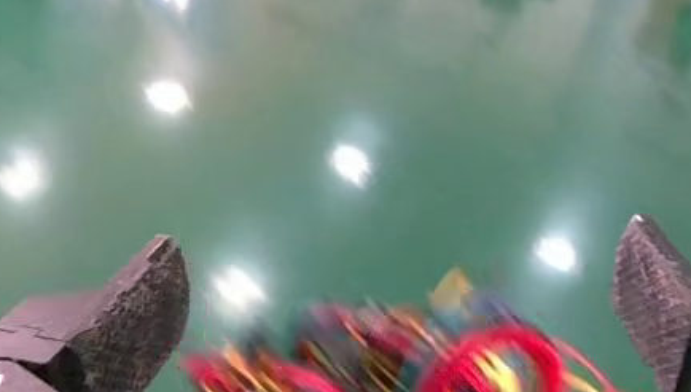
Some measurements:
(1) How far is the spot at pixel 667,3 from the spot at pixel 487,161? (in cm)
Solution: 253.6
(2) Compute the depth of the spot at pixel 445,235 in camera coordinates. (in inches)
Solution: 83.8
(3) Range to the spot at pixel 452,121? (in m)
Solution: 2.696
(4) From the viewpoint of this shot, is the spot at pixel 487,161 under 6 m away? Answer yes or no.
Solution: yes
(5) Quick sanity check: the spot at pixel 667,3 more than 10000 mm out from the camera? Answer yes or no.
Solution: no
